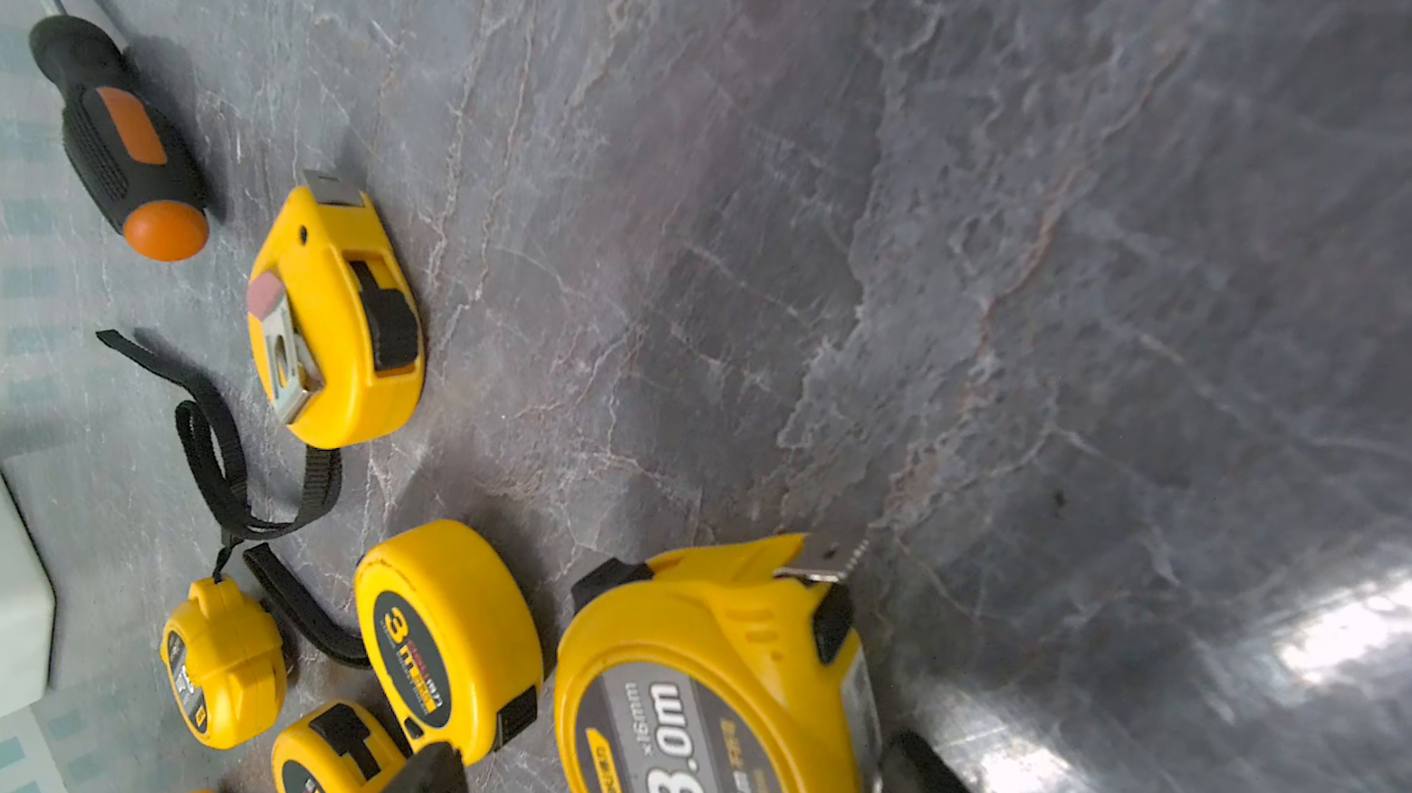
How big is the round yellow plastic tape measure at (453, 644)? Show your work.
Actual size: about 5.2 cm
Opposite edges: (401, 535), (501, 744)
Size in the image = sqrt((501 - 401)^2 + (744 - 535)^2) = 232 px
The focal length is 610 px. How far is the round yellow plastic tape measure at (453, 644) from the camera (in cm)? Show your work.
Depth = focal length * actual size / size in the image = 610 * 5.2 / 232 = 13.7 cm
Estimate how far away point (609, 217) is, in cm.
12.4
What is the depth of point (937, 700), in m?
0.106
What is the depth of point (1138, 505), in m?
0.084
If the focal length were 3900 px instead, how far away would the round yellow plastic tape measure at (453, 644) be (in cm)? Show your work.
Depth = focal length * actual size / size in the image = 3900 * 5.2 / 232 = 87.4 cm
